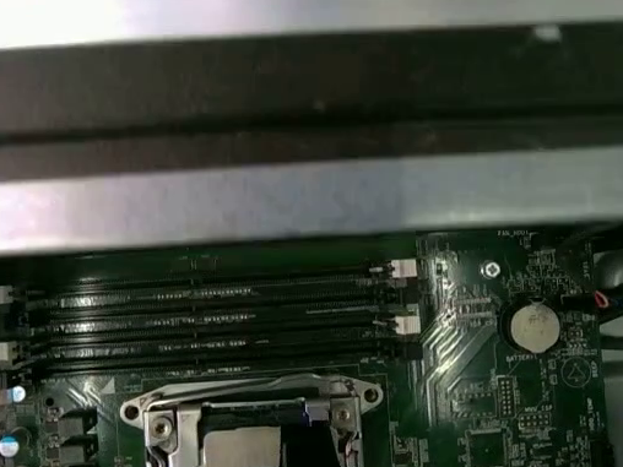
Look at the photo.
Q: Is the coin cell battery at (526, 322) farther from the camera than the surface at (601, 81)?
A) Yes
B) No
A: A)
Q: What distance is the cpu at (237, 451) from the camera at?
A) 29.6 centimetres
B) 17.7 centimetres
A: B)
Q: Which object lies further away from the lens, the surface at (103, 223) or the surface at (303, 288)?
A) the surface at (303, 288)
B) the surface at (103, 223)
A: A)
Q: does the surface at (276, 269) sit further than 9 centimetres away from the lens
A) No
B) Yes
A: B)
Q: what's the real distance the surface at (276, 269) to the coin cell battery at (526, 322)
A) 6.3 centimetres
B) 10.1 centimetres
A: B)
